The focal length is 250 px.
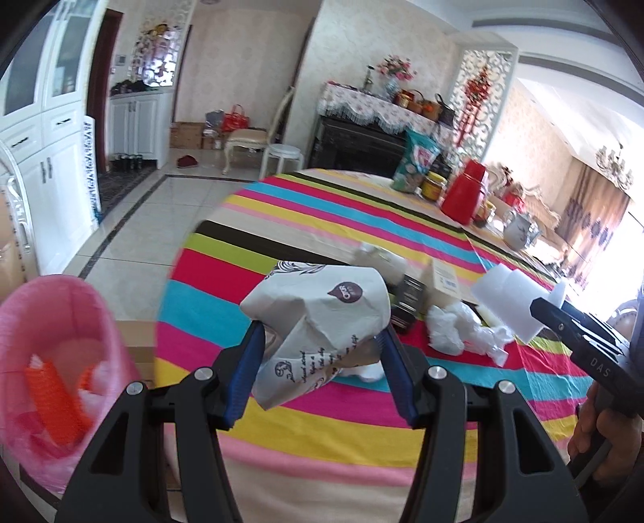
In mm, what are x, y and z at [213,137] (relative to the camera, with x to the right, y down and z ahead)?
(-1633, -1934, 3156)

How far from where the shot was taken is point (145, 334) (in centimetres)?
43.7

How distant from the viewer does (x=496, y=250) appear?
0.701 m

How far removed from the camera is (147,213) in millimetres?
1642

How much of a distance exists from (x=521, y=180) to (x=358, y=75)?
130.29 inches

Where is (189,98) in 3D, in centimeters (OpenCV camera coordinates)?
(-208.0, -263.0, 286.5)

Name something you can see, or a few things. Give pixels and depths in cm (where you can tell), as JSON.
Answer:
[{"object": "striped table", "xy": [322, 225], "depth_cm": 49.8}, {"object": "pink-lined bin", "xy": [52, 362]}]

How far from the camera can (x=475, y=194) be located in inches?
28.91

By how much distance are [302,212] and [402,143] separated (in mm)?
2319

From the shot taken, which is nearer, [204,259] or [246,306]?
[246,306]

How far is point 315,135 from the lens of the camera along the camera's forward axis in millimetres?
2220

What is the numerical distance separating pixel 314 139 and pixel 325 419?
98.57 inches

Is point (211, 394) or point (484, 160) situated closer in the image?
point (211, 394)

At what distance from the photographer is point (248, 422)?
0.182 meters

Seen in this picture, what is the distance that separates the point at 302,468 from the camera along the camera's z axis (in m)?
0.158

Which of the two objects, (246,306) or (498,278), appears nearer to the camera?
(246,306)

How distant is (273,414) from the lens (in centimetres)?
19.6

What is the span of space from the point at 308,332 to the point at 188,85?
4378mm
